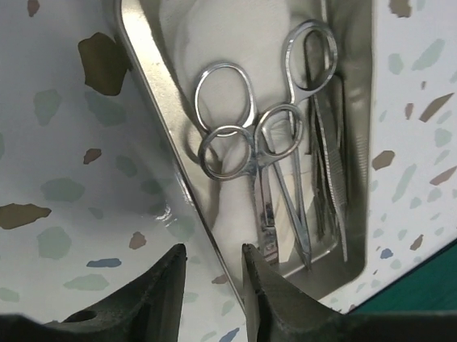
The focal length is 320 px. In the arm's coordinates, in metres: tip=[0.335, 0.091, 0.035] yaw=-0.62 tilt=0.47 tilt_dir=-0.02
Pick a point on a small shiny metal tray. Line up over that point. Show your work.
Small shiny metal tray: at (350, 16)
Going straight down, the gripper lands at: (200, 222)
Error right in the image ≈ 0.062 m
Error up in the image ≈ 0.094 m
Image right, in the arm's axes = (cos(yaw), sin(yaw)) = (cos(-0.62), sin(-0.62)) = (0.814, -0.581)
Image up, in the arm's axes = (-sin(yaw), cos(yaw)) = (0.581, 0.814)
Move = error right × image right + error up × image up = 0.062 × (0.814, -0.581) + 0.094 × (0.581, 0.814) = (0.105, 0.040) m
Target = tip + move = (0.335, 0.091) + (0.105, 0.040) = (0.440, 0.131) m
Distance to move = √(0.105² + 0.040²) = 0.112 m
Lined up before the move (within 0.02 m)? 0.112 ≥ 0.02, so no
